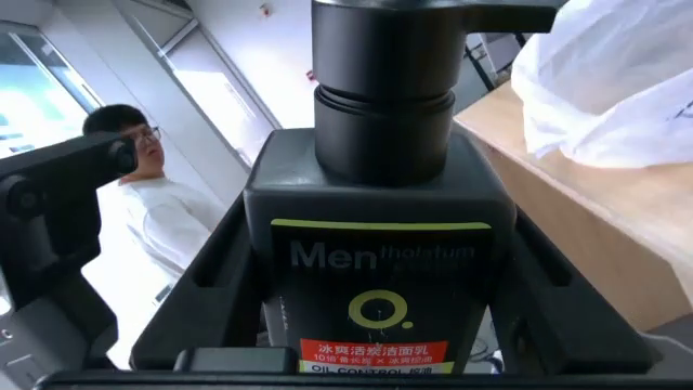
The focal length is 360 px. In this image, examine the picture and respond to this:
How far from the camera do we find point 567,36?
17.46 inches

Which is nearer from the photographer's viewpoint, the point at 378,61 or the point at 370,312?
the point at 378,61

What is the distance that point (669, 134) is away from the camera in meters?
0.314

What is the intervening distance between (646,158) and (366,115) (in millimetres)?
391

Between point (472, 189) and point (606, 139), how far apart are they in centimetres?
34.5

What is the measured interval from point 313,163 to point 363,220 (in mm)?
20

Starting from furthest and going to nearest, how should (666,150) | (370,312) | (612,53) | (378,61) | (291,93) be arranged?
(291,93) → (612,53) → (666,150) → (370,312) → (378,61)

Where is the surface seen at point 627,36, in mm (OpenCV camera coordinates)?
(370, -206, 458)

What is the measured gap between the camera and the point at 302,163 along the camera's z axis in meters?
0.088

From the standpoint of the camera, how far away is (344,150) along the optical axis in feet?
0.253

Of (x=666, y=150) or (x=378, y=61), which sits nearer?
(x=378, y=61)

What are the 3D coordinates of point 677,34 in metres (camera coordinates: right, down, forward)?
(0.428, -0.206, 0.452)

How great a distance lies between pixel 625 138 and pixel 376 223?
36.5cm

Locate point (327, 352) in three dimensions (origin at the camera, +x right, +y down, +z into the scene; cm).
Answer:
(-0.5, 4.5, 9.9)

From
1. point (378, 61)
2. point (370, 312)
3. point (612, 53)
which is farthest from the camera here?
point (612, 53)

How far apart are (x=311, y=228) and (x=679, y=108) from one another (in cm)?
37.8

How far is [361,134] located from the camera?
7.3 cm

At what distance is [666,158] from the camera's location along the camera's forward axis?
12.95 inches

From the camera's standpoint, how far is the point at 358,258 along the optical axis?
0.082 metres

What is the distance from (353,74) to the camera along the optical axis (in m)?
0.068

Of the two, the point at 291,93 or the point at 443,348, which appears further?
the point at 291,93

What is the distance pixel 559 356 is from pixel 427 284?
30 millimetres

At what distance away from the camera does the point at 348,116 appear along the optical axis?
73mm
